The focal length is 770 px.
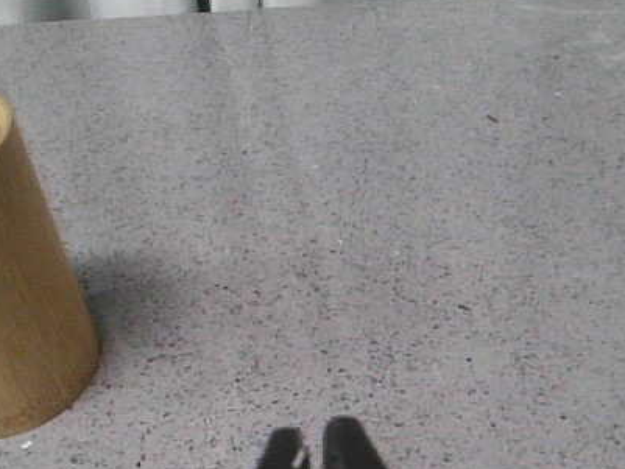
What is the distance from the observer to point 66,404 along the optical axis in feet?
1.12

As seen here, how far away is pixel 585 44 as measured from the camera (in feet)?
1.86

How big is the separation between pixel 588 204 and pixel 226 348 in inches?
8.55

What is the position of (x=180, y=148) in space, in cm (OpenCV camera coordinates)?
(-8.6, -5.5, 50.1)

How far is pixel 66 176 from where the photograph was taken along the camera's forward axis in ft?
1.59

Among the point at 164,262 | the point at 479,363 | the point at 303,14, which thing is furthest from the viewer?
the point at 303,14

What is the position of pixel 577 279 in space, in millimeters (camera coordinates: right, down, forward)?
(133, 23, 387)

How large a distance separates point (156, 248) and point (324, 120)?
154 mm

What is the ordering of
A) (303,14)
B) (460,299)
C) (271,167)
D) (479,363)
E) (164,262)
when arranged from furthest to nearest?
1. (303,14)
2. (271,167)
3. (164,262)
4. (460,299)
5. (479,363)

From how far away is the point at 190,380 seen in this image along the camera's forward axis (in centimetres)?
35.2

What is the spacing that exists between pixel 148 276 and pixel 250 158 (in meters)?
0.12

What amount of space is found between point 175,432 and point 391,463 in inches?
3.72

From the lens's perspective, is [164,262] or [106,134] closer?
[164,262]

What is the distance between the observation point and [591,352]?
0.35 metres

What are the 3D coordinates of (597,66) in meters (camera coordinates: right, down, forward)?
(0.198, -0.117, 0.544)

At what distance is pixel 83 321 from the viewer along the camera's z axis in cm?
34.0

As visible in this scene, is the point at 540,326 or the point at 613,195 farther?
the point at 613,195

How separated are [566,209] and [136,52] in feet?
1.16

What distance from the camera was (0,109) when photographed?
29.6 cm

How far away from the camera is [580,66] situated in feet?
1.79

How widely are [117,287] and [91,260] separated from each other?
0.03 meters

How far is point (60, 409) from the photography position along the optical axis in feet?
1.11
